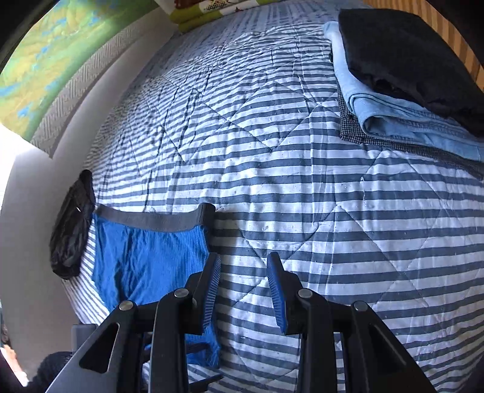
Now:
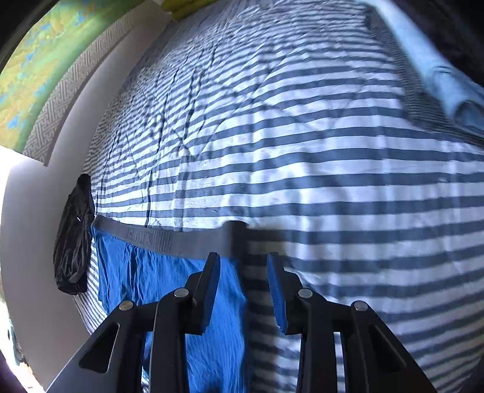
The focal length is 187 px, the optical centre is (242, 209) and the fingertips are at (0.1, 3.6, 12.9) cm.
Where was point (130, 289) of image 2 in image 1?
[124, 264]
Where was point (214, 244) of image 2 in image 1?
[192, 222]
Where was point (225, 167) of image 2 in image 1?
[205, 170]
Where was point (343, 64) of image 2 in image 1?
[299, 96]
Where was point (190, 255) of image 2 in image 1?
[176, 230]
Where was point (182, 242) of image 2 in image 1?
[171, 222]
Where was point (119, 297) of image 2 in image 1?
[113, 271]
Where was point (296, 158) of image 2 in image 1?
[250, 165]
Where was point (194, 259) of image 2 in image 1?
[178, 232]
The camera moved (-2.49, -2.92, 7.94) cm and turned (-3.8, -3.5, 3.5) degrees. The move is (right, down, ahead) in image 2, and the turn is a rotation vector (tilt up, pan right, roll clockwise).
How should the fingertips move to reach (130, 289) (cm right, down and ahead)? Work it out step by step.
Same point in image 1: (124, 264)
Lens distortion: too large to triangulate
Estimated depth ≈ 24.2 cm
Right of the camera ≈ -18.0 cm
Down from the camera ≈ 12.9 cm
Offset = (right, down, depth) - fingertips = (-18.0, 12.9, 24.2) - (0.1, 3.6, 12.9) = (-18.1, 9.3, 11.3) cm
Is that point where the fingertips would close? no
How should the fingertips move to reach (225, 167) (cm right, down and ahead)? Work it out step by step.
Same point in image 1: (205, 170)
Lens distortion: too large to triangulate
Estimated depth ≈ 19.0 cm
Right of the camera ≈ -1.8 cm
Down from the camera ≈ -4.4 cm
Offset = (right, down, depth) - fingertips = (-1.8, -4.4, 19.0) - (0.1, 3.6, 12.9) = (-1.9, -8.0, 6.1) cm
Is that point where the fingertips would close? no
